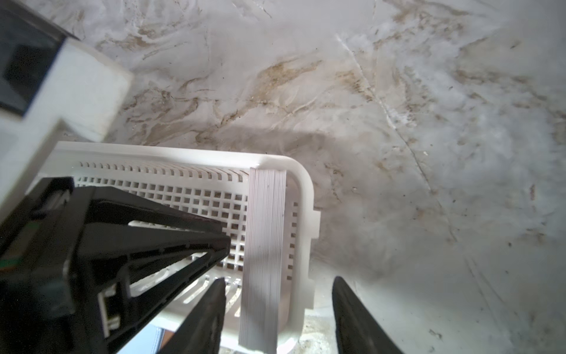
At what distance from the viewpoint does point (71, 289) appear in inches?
2.90

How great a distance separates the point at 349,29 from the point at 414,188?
0.425 feet

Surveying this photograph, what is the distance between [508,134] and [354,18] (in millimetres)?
135

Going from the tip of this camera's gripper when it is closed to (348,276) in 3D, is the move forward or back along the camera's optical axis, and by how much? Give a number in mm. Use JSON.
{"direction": "forward", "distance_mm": 47}

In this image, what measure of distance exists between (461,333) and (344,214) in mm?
95

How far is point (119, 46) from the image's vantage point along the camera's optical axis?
0.22m

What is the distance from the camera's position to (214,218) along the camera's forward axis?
16.6cm

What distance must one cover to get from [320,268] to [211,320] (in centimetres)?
9.2

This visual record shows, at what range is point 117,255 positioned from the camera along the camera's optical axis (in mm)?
88

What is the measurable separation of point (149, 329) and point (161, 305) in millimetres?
74

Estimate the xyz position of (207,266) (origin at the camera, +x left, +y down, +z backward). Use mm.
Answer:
(49, 58, -136)

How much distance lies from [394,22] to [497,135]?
106 millimetres

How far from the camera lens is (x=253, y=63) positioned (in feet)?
0.59

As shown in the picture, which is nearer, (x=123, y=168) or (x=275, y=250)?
(x=275, y=250)

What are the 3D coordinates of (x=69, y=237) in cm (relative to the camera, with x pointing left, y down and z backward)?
(8.8, 2.4, -8.3)

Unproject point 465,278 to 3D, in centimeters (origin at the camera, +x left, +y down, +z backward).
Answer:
(-11.9, 6.1, -12.6)

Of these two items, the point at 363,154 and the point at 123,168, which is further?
the point at 123,168

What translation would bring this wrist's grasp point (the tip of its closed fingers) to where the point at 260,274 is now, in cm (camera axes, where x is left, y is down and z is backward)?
(0.8, -0.4, -0.5)

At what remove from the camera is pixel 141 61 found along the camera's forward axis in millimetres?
211

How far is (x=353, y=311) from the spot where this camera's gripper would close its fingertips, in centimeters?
3.7

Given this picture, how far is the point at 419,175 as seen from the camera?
0.14m

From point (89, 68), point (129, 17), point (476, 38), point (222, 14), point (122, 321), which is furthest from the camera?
point (129, 17)

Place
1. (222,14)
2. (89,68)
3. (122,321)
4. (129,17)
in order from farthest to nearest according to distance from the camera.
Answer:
(129,17)
(222,14)
(122,321)
(89,68)

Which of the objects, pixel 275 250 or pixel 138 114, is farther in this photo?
pixel 138 114

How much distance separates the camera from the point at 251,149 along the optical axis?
0.559ft

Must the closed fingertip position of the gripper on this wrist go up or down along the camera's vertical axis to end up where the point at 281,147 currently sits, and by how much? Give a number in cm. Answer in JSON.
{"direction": "up", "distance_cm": 7.3}

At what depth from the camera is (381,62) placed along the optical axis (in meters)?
0.15
